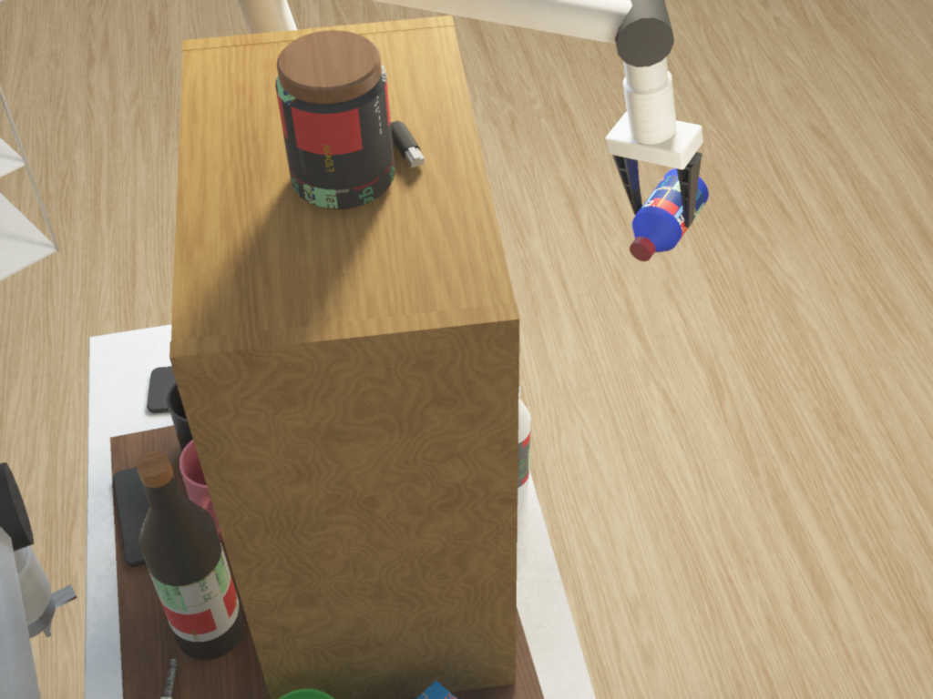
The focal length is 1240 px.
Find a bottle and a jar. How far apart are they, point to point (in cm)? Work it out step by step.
Bottle: at (662, 217), depth ≈ 153.8 cm
Jar: at (335, 118), depth ≈ 92.4 cm
Offset across the image ≈ 34.1 cm
Depth offset = 153.8 - 92.4 = 61.4 cm
Straight-line distance = sqrt(offset across the image^2 + depth offset^2) = sqrt(34.1^2 + 61.4^2) = 70.2 cm
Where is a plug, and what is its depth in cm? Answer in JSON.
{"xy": [406, 144], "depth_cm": 103.2}
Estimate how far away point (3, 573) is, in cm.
100.5
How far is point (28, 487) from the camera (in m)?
2.31
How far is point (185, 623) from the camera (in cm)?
129.0
